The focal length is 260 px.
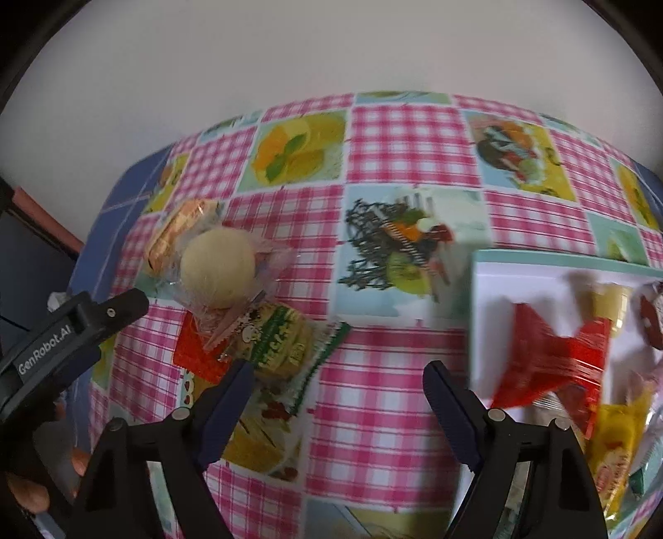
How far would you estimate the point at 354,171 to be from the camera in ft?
0.70

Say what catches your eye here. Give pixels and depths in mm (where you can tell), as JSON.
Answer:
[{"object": "yellow packet", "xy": [613, 447]}, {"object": "red packet", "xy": [194, 352], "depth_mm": 175}, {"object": "white tray", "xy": [485, 290], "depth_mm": 152}, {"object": "pudding cup", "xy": [613, 302]}]

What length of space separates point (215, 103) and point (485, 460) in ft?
1.54

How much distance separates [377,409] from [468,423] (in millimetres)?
84

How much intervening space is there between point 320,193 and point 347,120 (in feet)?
0.36

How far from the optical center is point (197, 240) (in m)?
0.16

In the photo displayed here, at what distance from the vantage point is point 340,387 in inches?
6.08

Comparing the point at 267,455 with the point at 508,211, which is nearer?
the point at 267,455

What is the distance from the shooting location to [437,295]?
0.16m

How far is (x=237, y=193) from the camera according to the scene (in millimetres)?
243

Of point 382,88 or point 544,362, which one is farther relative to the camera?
point 382,88

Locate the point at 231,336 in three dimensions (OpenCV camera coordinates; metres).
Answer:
(-0.071, 0.030, 0.160)

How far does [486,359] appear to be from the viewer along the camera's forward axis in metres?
0.14

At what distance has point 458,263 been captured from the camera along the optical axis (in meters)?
0.17

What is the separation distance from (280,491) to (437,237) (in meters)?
0.22

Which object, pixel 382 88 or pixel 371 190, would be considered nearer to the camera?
pixel 371 190

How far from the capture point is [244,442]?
0.497 ft

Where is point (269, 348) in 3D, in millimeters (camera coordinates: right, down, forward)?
(-42, 35, 152)
